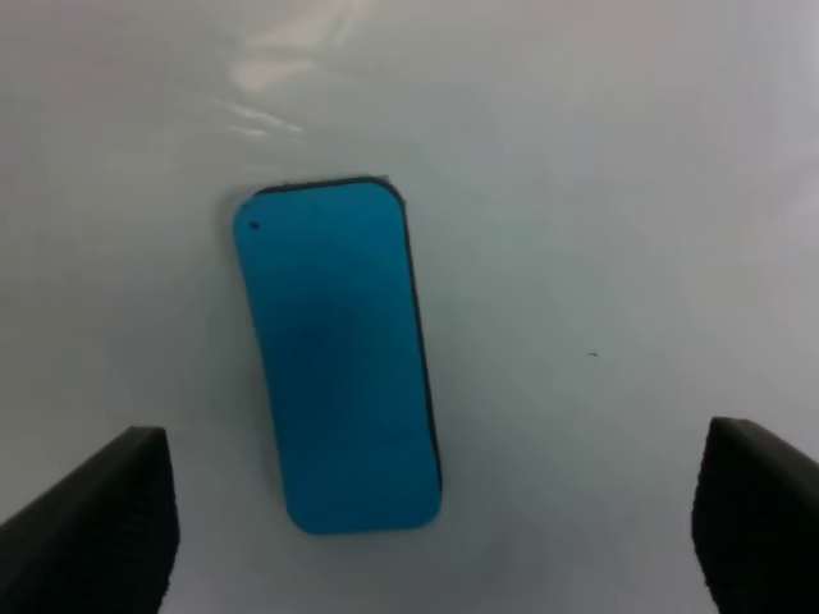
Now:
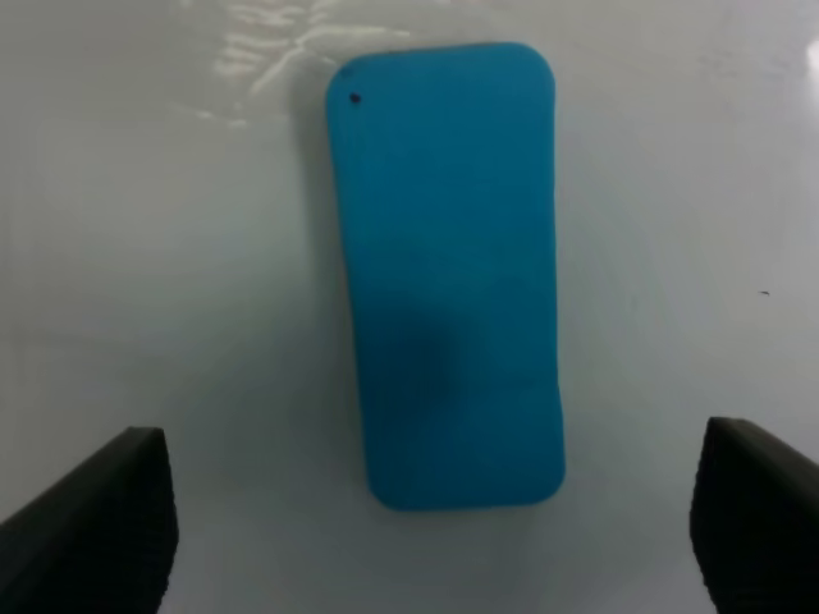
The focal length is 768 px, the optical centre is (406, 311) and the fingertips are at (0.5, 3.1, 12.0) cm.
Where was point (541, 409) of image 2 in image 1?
[417, 456]
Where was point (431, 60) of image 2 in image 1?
[310, 196]
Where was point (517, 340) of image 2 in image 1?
[395, 402]
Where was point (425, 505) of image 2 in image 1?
[332, 529]
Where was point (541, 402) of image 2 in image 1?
[416, 450]
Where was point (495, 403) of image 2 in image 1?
[381, 451]
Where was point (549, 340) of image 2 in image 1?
[419, 402]
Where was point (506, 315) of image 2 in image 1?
[385, 383]
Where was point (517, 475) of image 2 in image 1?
[401, 506]
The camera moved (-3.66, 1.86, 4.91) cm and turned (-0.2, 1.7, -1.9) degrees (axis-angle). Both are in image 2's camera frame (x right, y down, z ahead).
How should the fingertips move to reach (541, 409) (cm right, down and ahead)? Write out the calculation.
Match in image 1: (417, 456)
Lens distortion: small
Without the rotation = (417, 456) rotated by (0.2, -1.7, 1.9) degrees = (389, 453)
Parallax in x = 389 - 541 = -152 px
Pixels from centre = 389 - 406 = -17 px
Depth = (focal length * move right - pixels from centre * move ahead) / parallax = (768 * (-3.66) - (-17) * 4.91) / (-152) = (-2810.88 - (-83.47)) / (-152) = -2727.41 / (-152) = 17.9 cm
Right of the camera = (x - centre x) * depth / focal length = (541 - 406) * 17.9 / 768 = 3.1 cm
Down from the camera = (y - centre y) * depth / focal length = (409 - 311) * 17.9 / 768 = 2.3 cm
Offset = (right, down, depth) - fingertips = (3.1, 2.3, 17.9) - (0.5, 3.1, 12.0) = (2.6, -0.8, 5.9) cm
Between the fingers? no
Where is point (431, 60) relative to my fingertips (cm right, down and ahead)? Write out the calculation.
Match in image 1: (310, 196)
Lens distortion: small
Without the rotation = (310, 196) rotated by (0.2, -1.7, 1.9) degrees = (291, 189)
Parallax in x = 291 - 431 = -140 px
Pixels from centre = 291 - 406 = -115 px
Depth = (focal length * move right - pixels from centre * move ahead) / parallax = (768 * (-3.66) - (-115) * 4.91) / (-140) = (-2810.88 - (-564.65)) / (-140) = -2246.23 / (-140) = 16.0 cm
Right of the camera = (x - centre x) * depth / focal length = (431 - 406) * 16.0 / 768 = 0.5 cm
Down from the camera = (y - centre y) * depth / focal length = (60 - 311) * 16.0 / 768 = -5.2 cm
Offset = (right, down, depth) - fingertips = (0.5, -5.2, 16.0) - (0.5, 3.1, 12.0) = (0.0, -8.3, 4.0) cm
Between the fingers? no
